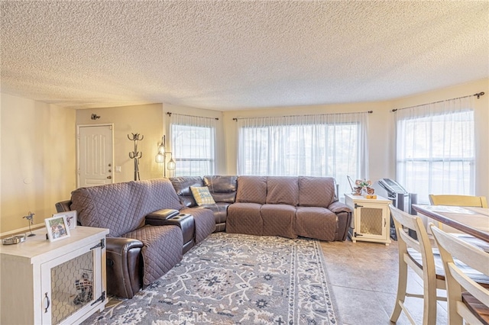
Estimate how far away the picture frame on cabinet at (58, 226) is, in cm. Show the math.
Edge pixels: (53, 216), (59, 239)
Actual size ≈ 18.6 cm
Size in pixels = sqrt((59 - 53)^2 + (239 - 216)^2) = 24 px
Focal length ≈ 210 px
Depth = focal length * actual size / size in pixels = 210 * 18.6 / 24 = 162.8 cm
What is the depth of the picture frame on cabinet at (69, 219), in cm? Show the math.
Edge pixels: (52, 216), (77, 216)
Actual size ≈ 21.6 cm
Size in pixels = 77 - 52 = 25 px
Depth = focal length * actual size / size in pixels = 210 * 21.6 / 25 = 181.4 cm
